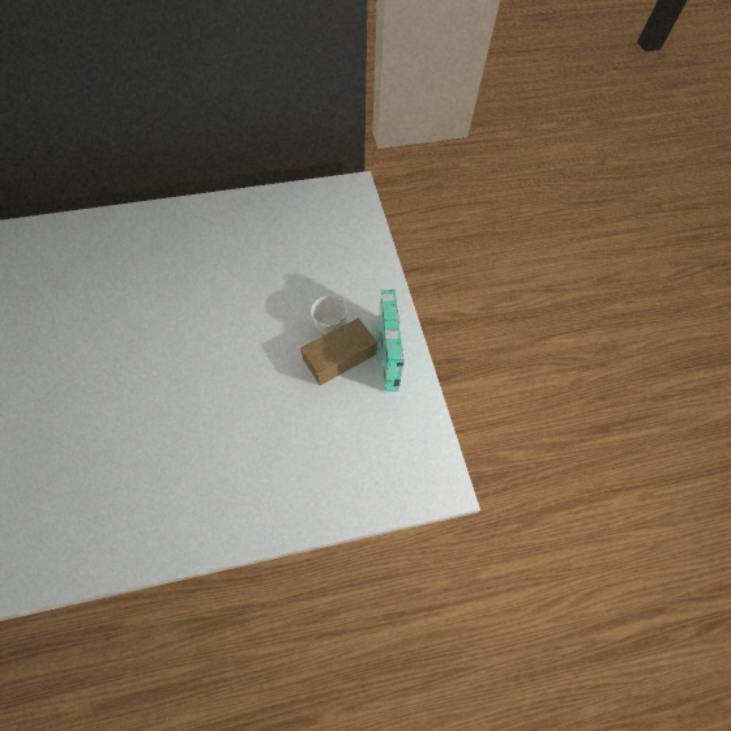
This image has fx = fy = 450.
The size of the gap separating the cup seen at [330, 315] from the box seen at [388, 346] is 5.8 centimeters.
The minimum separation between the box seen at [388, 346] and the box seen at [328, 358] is 0.8 centimeters.
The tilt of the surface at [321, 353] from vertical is 90°.
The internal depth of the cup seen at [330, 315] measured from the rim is 4.8 centimeters.
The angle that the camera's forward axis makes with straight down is 28°.
